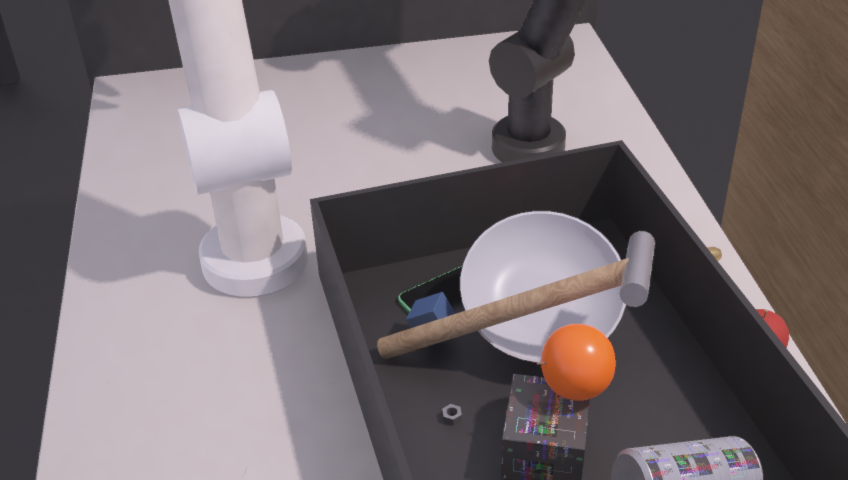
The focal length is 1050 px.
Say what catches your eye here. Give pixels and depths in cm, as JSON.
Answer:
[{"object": "hammer", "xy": [536, 300], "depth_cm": 109.2}, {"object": "bowl", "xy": [535, 263], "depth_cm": 122.0}]

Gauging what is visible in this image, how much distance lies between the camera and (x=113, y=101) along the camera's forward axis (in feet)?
5.447

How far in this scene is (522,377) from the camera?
1.080 meters

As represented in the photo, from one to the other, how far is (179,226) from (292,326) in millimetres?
263

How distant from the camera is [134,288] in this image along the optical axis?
130.6cm

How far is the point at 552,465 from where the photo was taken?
3.372 ft

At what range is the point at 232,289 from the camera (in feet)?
4.194

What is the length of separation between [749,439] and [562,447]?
0.218 metres

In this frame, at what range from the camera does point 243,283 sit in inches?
49.94

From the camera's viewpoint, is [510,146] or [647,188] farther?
[510,146]

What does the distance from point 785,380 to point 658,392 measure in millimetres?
156

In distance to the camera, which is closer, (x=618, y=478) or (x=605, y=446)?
(x=618, y=478)

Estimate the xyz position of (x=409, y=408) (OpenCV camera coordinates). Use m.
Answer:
(-0.016, 0.182, 1.133)

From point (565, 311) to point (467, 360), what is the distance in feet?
0.409

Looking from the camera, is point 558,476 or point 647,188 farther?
point 647,188

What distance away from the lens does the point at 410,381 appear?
1.164 m

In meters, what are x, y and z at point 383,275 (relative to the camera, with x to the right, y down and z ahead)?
(-0.051, 0.044, 1.306)

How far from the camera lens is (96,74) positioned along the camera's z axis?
172.0cm
